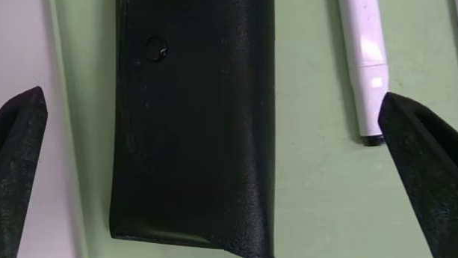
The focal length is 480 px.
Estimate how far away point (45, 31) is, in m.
0.232
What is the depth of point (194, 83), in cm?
19.2
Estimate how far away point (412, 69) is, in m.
0.231
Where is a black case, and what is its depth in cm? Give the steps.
Pixel: (194, 154)
Endpoints: (117, 55), (273, 56)
Size in the image = sqrt((273 - 117)**2 + (56 - 55)**2) = 156 px
Actual size ~ 6.3 cm
Depth = focal length * actual size / size in the image = 480 * 6.3 / 156 = 19.4 cm
